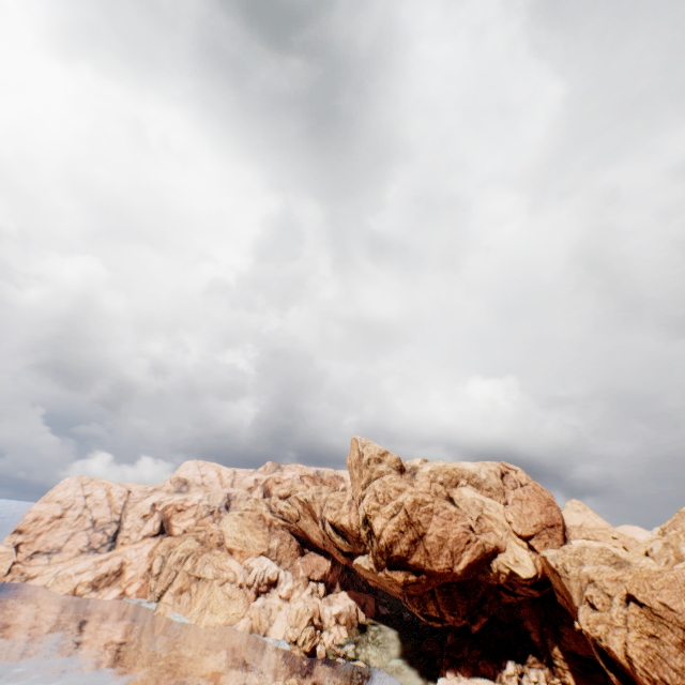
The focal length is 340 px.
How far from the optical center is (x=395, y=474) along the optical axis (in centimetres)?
7438

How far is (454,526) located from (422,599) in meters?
18.2

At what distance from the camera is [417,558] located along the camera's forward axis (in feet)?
199

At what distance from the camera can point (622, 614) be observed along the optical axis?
4066 centimetres

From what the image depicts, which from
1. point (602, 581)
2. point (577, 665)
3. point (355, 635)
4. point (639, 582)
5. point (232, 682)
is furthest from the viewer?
point (355, 635)

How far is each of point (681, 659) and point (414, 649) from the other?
56173mm

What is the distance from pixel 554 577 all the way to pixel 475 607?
54.3ft

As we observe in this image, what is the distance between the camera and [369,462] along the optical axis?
2948 inches

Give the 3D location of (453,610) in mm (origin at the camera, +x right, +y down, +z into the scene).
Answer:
(20649, 49978, 63844)

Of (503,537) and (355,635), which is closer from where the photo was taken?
(503,537)

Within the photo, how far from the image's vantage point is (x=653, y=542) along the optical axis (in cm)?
5412

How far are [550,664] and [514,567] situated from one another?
74.6 feet

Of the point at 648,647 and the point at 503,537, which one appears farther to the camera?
the point at 503,537

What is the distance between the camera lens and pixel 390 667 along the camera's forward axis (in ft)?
231

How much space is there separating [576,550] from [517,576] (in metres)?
13.6

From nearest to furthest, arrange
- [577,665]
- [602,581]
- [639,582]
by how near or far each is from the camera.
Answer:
[639,582]
[602,581]
[577,665]

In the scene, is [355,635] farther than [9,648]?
Yes

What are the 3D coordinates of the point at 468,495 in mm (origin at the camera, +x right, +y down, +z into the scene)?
(26598, 32257, 72438)

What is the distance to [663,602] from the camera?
37.9m

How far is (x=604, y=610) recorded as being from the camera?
42.6 metres

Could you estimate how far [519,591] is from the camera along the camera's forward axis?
211 feet

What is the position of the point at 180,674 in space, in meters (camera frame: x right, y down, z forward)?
(-27.18, 55.70, 57.41)

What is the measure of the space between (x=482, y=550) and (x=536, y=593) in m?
15.0
